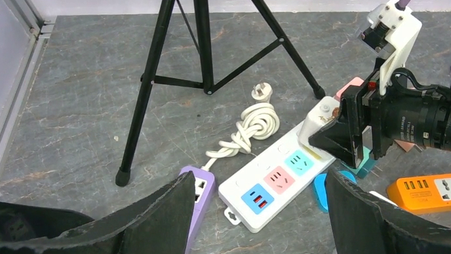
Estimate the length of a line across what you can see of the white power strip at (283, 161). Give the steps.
True span ~ 8.1 cm
Edge pixels: (270, 145), (305, 187)
Span in the image = sqrt((305 - 270)**2 + (187 - 145)**2) = 55 px
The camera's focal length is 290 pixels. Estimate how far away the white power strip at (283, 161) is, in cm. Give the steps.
Depth = focal length * true span / span in the image = 290 * 8.1 / 55 = 42.7 cm
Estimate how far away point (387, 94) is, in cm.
28.6
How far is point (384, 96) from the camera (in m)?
0.282
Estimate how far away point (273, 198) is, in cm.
38.4
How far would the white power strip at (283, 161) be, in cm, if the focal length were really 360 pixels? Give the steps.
Depth = focal length * true span / span in the image = 360 * 8.1 / 55 = 53.0 cm
